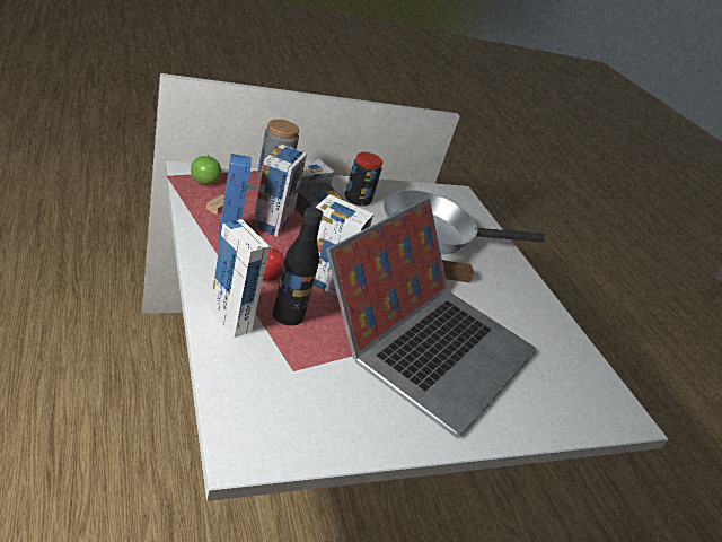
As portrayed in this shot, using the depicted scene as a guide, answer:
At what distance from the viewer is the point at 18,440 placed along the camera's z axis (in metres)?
1.577

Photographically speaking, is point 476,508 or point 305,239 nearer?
point 305,239

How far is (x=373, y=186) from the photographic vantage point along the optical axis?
1565 mm

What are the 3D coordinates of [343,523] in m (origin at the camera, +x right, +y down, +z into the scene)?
(-0.045, 0.646, 1.626)

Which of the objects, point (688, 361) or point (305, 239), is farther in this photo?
point (688, 361)

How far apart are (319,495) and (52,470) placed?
0.663 m

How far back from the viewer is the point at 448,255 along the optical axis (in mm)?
1510

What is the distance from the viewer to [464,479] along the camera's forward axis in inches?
72.42

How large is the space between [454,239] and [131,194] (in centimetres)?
153.4

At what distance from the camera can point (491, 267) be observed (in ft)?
4.985

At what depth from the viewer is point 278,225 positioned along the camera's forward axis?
1.369m

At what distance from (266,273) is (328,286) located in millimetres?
129

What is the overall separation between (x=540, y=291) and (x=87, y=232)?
64.44 inches

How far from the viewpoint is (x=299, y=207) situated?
1480 mm

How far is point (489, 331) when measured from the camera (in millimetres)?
1290

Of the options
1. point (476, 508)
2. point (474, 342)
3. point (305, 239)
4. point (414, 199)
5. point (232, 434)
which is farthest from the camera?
point (476, 508)

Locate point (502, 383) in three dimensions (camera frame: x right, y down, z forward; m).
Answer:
(0.262, 0.208, 1.175)

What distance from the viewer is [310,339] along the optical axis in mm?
1153

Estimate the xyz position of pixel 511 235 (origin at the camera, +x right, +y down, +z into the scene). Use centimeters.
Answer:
(36.9, -8.7, 155.6)

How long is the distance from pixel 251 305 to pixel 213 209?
0.390 metres

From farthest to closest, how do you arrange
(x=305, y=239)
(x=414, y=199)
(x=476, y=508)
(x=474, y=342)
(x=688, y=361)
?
1. (x=688, y=361)
2. (x=476, y=508)
3. (x=414, y=199)
4. (x=474, y=342)
5. (x=305, y=239)

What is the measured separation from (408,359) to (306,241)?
29.1cm
